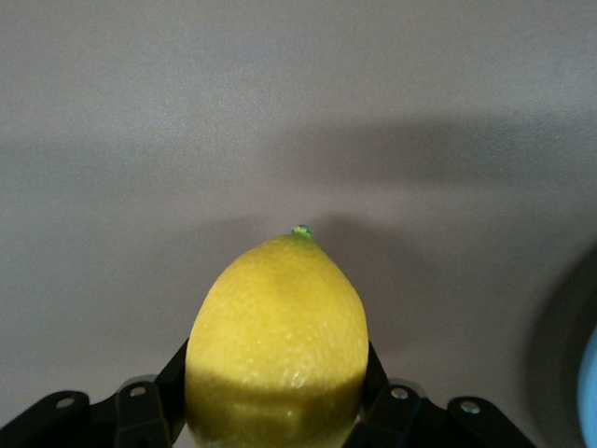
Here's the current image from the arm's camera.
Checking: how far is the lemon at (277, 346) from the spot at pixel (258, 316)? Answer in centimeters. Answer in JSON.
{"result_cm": 1.1}
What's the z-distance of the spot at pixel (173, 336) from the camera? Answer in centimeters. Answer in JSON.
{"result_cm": 22.0}
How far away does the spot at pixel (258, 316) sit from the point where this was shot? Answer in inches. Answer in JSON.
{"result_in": 4.3}
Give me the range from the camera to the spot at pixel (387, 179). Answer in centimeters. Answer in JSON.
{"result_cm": 18.6}
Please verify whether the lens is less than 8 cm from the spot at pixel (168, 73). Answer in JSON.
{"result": false}
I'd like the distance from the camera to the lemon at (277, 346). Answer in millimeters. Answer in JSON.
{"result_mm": 105}
